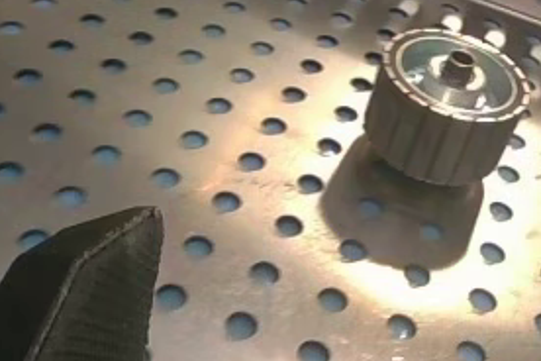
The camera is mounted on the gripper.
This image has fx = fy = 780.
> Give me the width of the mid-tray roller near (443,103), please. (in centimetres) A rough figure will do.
3 centimeters
